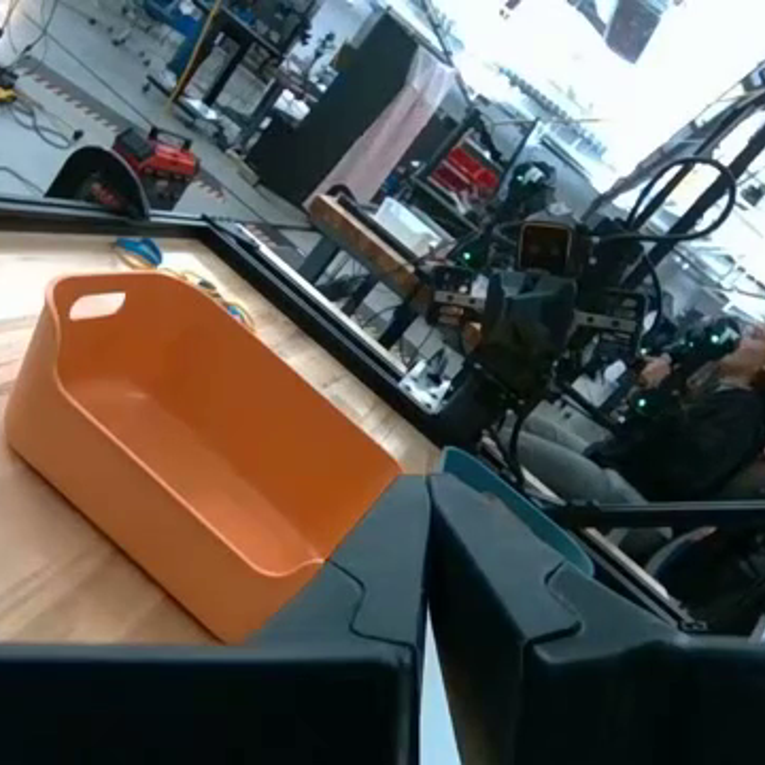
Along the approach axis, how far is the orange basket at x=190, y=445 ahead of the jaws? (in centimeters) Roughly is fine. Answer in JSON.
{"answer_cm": 30}
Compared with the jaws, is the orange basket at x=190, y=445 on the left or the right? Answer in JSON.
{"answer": "left"}
